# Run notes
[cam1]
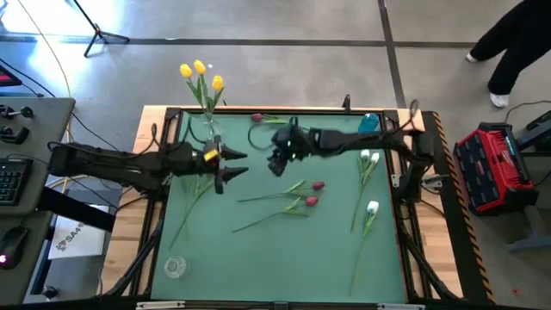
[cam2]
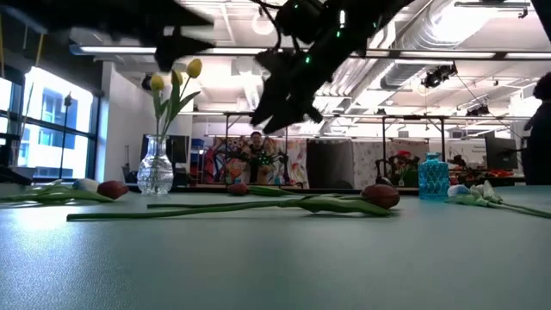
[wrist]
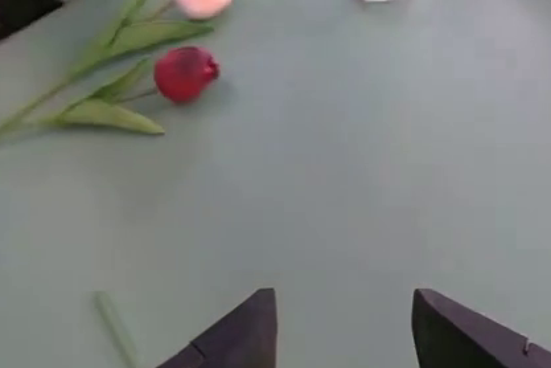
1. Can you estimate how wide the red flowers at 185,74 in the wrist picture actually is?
45 mm
